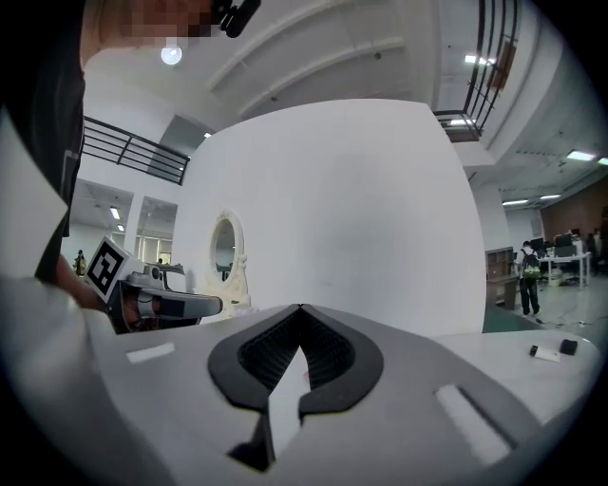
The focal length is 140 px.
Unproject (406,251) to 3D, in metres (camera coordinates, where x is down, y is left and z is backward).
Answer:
(0.053, -0.458, -0.562)

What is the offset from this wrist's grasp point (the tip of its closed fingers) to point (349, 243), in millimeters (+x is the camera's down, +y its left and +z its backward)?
(-32, -233, -590)

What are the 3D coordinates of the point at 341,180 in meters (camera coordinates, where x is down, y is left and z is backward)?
(-0.329, -0.212, -0.759)

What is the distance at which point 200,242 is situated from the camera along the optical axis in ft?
4.970

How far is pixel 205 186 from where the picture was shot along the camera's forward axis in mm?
1713

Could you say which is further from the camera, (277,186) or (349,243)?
(277,186)

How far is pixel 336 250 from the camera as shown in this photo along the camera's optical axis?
28.50 inches

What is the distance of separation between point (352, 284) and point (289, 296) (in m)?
0.385

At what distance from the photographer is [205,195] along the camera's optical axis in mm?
1657

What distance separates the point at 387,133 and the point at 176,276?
2303 mm

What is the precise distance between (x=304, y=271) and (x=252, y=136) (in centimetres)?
151.9

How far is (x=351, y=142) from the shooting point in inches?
29.64

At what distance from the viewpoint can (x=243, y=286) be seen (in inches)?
39.09

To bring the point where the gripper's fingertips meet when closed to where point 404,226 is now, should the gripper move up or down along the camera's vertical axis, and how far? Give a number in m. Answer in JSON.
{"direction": "up", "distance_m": 0.112}

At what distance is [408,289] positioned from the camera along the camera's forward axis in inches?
20.98

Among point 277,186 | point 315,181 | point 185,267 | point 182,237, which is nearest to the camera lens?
point 315,181

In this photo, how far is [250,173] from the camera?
1.192 meters

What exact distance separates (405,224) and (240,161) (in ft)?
5.057

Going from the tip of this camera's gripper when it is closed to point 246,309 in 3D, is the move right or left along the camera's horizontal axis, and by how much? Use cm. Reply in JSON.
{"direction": "left", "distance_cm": 36.4}

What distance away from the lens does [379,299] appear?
58.8cm

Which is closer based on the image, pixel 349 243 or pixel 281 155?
pixel 349 243

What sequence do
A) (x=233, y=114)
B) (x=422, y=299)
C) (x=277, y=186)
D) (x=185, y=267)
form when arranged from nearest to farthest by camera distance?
(x=422, y=299)
(x=277, y=186)
(x=185, y=267)
(x=233, y=114)

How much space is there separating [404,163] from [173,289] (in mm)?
2263

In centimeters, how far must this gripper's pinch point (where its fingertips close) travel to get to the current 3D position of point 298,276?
72.3

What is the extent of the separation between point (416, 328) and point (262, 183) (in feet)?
4.377

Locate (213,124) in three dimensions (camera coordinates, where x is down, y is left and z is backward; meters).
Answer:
(-3.734, 2.948, -3.454)

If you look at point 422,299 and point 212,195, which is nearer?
point 422,299
